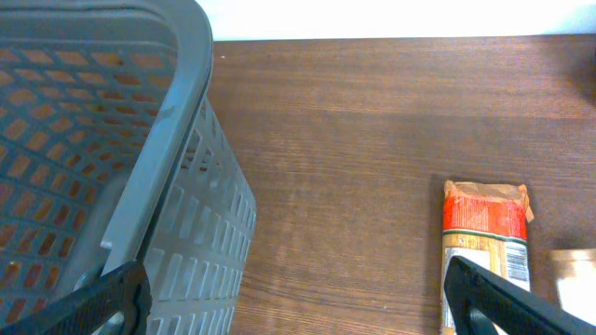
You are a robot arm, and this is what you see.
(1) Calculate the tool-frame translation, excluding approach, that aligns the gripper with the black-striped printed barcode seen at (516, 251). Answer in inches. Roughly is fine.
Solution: Right: 9 inches / down: 6 inches
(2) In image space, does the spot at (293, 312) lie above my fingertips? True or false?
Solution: False
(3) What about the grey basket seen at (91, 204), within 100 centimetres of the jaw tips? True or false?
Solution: True
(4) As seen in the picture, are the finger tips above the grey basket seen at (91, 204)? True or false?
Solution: False
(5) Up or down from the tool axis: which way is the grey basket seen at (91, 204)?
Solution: Down
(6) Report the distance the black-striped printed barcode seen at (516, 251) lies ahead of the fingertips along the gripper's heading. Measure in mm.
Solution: About 175 millimetres
